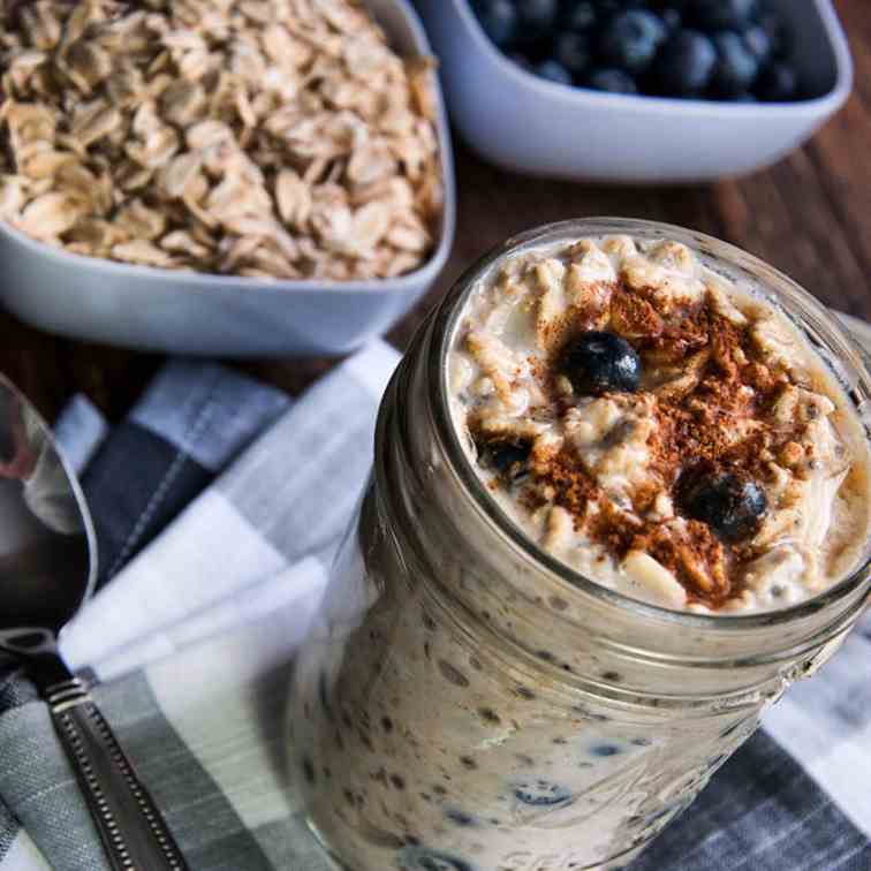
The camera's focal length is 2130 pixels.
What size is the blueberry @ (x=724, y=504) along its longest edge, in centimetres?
1.3 centimeters
